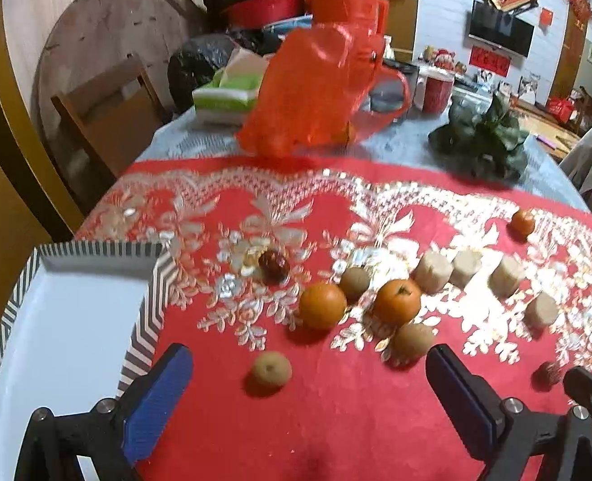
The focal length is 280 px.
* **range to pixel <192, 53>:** 71 cm
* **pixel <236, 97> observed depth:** 41 cm
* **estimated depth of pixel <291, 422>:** 16 cm
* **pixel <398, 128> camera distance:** 43 cm
